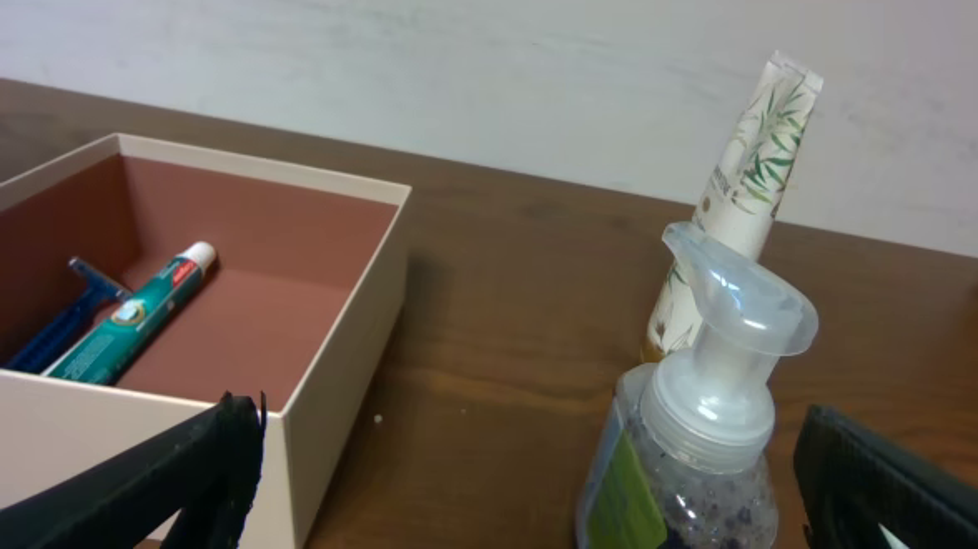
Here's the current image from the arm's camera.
The blue razor seen at (105, 291) — depth?
Approx. 32 centimetres
gripper pushed 9 centimetres where it points... still short of the green toothpaste tube seen at (102, 355)?
Yes
How far to the left or right of where the gripper is pointing is the blue razor seen at (105, 291)?
Left: 26 centimetres
